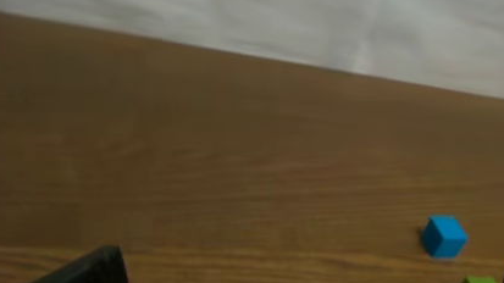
Input: If this image were split down the middle into two tiles, which tile would lack the blue cube at (444, 237), left or right?
Output: left
Input: Should a planner that only sees the right half of the picture be able to grasp the blue cube at (444, 237)?
Output: yes
